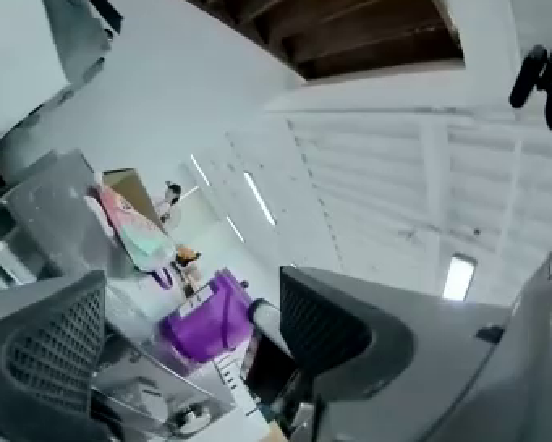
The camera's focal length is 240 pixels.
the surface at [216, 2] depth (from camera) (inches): 45.5
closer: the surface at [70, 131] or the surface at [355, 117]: surface at [70, 131]
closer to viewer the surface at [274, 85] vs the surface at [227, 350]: surface at [227, 350]
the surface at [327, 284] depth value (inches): 3.2
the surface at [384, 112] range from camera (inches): 59.1
